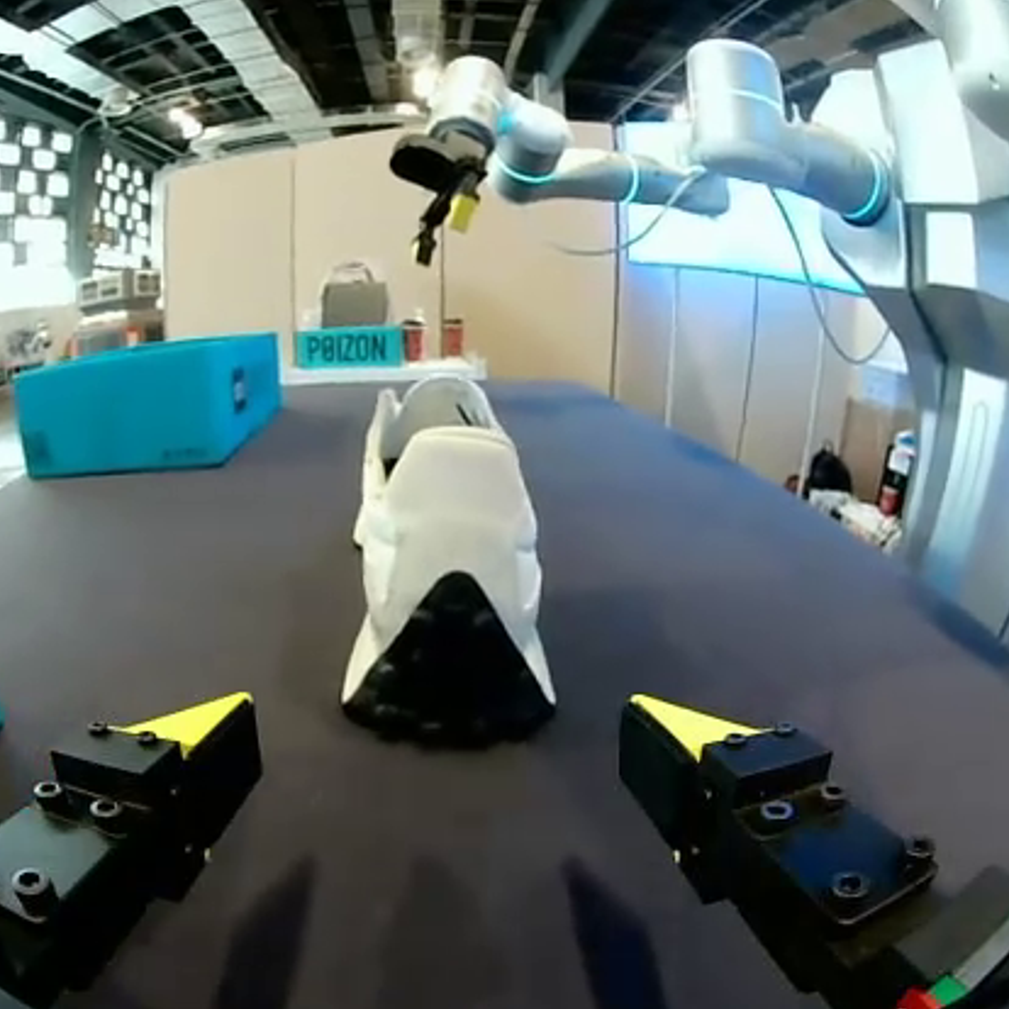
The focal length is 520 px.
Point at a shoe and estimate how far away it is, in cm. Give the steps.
Position in the image: (444, 669)
Edge pixels: (364, 561), (537, 561)
Span in pixels = 537 − 364 = 173 px
True span ≈ 6.5 cm
Depth = focal length × true span / span in pixels = 520 × 6.5 / 173 = 19.5 cm
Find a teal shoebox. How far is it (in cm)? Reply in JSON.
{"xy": [152, 405], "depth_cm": 51.0}
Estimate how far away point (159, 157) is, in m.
4.80
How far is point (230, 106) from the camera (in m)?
4.38
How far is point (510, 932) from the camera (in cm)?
11.7
